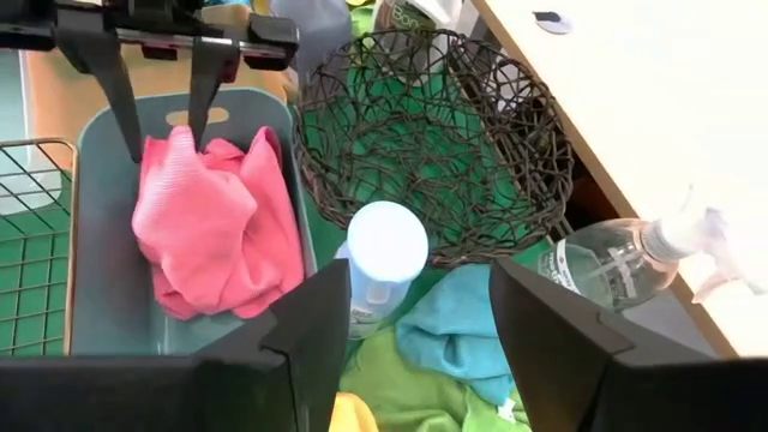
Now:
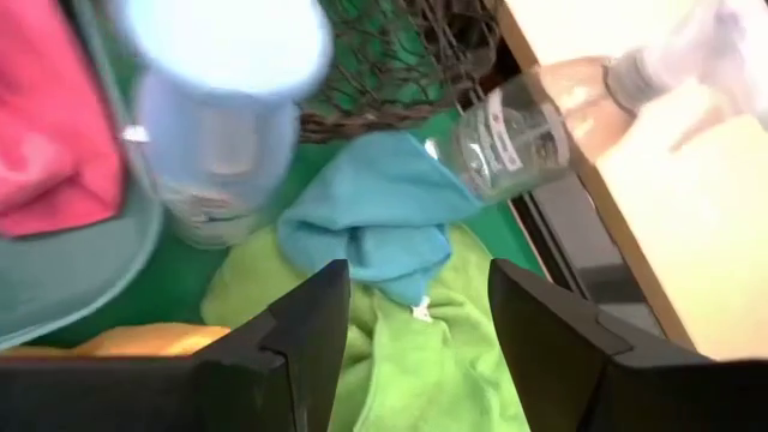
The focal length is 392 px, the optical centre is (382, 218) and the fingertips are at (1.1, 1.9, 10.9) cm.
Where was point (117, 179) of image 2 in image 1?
[297, 285]
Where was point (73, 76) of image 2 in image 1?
[289, 229]
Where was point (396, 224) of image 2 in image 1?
[484, 335]
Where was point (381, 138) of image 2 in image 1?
[472, 269]
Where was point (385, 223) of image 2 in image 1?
[476, 334]
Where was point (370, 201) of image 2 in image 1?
[464, 315]
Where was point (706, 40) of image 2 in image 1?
[701, 223]
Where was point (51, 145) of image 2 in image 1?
[272, 268]
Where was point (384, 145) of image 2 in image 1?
[475, 274]
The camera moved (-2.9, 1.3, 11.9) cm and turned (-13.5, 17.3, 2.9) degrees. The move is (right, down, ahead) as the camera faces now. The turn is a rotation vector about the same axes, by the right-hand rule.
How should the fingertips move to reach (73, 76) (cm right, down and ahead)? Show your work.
Same point in image 1: (289, 229)
Lens distortion: small
Without the rotation = (289, 229) rotated by (13.5, -17.3, -2.9) degrees = (144, 139)
Disparity in x = 144 − 73 = 71 px
Pixels from centre = 144 − 382 = -238 px
Depth = (focal length × move right − pixels from centre × move ahead) / disparity = (392 × (-2.9) − (-238) × 11.9) / 71 = (-1136.8 − (-2832.2)) / 71 = 1695.4 / 71 = 23.9 cm
Right of the camera ≈ -19.1 cm
Down from the camera ≈ -8.7 cm
Offset = (right, down, depth) − fingertips = (-19.1, -8.7, 23.9) − (1.1, 1.9, 10.9) = (-20.2, -10.6, 13.0) cm
Is that point where the fingertips would close? no
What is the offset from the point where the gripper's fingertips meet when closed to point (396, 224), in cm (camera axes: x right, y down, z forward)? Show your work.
Same point in image 1: (484, 335)
Lens distortion: small
Without the rotation = (484, 335) rotated by (13.5, -17.3, -2.9) degrees = (364, 235)
Disparity in x = 364 − 396 = -32 px
Pixels from centre = 364 − 382 = -18 px
Depth = (focal length × move right − pixels from centre × move ahead) / disparity = (392 × (-2.9) − (-18) × 11.9) / (-32) = (-1136.8 − (-214.2)) / (-32) = -922.6 / (-32) = 28.8 cm
Right of the camera = (x − centre x) × depth / focal length = (396 − 382) × 28.8 / 392 = 1.0 cm
Down from the camera = (y − centre y) × depth / focal length = (224 − 218) × 28.8 / 392 = 0.4 cm
Offset = (right, down, depth) − fingertips = (1.0, 0.4, 28.8) − (1.1, 1.9, 10.9) = (-0.1, -1.5, 17.9) cm
Is that point where the fingertips would close? no
